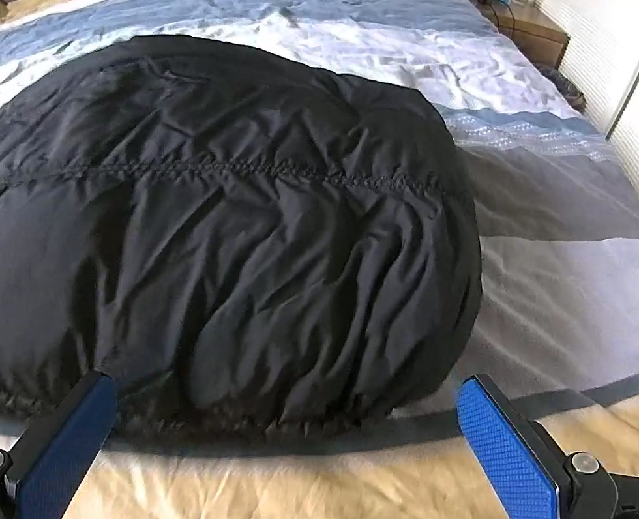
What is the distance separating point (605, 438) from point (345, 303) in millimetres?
299

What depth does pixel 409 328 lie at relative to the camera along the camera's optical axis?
21.3 cm

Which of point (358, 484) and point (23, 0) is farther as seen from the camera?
point (23, 0)

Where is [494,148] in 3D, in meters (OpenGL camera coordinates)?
(0.237, 0.147, -0.491)

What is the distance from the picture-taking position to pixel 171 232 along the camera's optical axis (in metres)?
0.222

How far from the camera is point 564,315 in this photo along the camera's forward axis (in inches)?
13.88

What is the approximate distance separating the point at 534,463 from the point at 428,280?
16.0cm

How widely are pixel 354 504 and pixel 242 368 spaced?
0.142m

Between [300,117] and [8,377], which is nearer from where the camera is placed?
[8,377]

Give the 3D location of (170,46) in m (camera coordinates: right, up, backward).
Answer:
(-0.134, 0.197, -0.315)

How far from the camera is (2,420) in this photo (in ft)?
0.805

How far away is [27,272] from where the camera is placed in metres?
0.196

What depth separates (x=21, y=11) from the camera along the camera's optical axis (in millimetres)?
870

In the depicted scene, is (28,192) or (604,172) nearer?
(28,192)

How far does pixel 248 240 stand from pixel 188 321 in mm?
58

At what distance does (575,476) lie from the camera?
6.2cm

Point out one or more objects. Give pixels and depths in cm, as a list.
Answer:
- bedside table (532,34): 118.9 cm

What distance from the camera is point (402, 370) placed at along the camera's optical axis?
0.703 feet
